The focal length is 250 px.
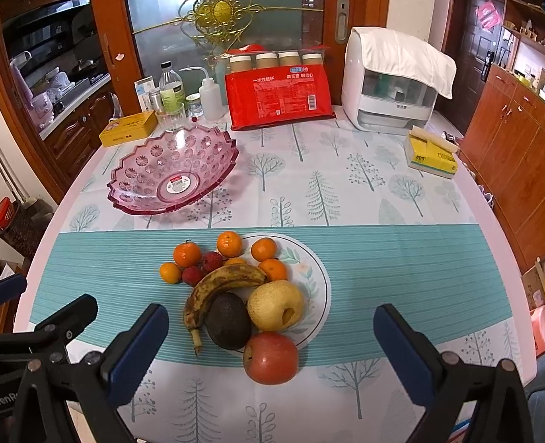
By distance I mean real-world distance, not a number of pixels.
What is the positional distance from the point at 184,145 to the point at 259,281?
39.4cm

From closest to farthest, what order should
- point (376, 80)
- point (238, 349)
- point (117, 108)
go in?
1. point (238, 349)
2. point (376, 80)
3. point (117, 108)

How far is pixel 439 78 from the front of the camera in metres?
0.440

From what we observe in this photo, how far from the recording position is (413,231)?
0.408m

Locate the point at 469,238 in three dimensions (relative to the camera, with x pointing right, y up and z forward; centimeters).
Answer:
(42.1, -3.0, 39.3)

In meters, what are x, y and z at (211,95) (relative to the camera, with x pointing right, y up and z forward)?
(-0.175, 0.364, 0.617)

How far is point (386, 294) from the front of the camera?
0.336 meters

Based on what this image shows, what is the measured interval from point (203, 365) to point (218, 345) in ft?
0.157

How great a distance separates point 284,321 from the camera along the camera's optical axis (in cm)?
28.2

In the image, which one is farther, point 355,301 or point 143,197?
point 143,197

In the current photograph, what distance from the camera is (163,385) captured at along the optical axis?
25.4 cm

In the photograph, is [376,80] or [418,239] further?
[376,80]

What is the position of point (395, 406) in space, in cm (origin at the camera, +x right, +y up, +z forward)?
(16.9, -24.8, 22.7)

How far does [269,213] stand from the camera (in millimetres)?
439

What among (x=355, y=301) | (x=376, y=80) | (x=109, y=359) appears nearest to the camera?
(x=109, y=359)

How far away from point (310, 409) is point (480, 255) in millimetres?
443

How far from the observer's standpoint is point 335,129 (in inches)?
24.52

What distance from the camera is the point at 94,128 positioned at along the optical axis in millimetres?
1335

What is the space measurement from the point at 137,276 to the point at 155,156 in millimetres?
291

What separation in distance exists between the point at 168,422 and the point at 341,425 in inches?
9.07

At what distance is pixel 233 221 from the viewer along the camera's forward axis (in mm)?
430

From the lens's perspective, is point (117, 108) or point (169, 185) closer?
point (169, 185)

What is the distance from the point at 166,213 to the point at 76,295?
0.246m
